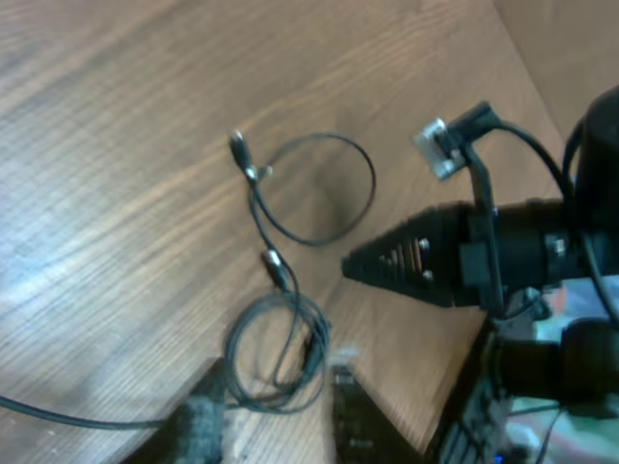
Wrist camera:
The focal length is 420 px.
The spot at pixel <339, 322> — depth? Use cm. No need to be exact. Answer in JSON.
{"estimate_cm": 40}

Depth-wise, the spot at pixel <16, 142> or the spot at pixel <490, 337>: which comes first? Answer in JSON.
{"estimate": "spot at pixel <16, 142>"}

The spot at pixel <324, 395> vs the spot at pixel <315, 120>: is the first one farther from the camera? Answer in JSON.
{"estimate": false}

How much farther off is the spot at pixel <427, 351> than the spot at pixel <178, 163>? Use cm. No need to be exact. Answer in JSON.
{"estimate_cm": 14}

